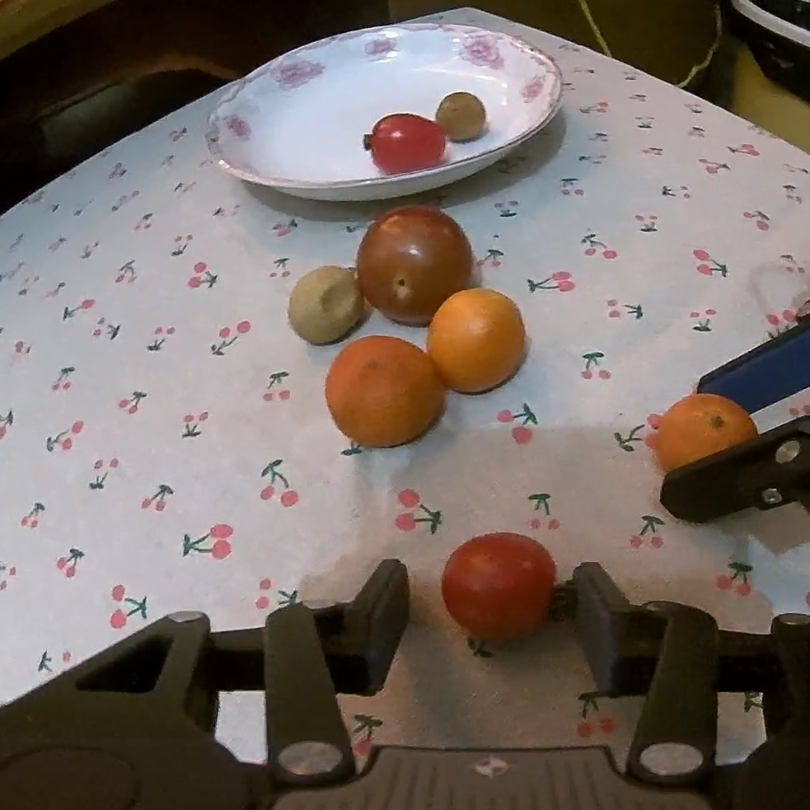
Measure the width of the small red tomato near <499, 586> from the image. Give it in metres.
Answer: 0.028
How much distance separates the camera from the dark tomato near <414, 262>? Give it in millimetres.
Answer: 200
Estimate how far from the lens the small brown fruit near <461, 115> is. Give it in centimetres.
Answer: 26.6
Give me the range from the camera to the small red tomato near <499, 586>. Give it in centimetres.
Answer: 14.5
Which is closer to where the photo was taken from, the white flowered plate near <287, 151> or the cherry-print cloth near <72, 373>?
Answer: cherry-print cloth
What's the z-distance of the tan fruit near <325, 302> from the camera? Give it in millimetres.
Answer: 206
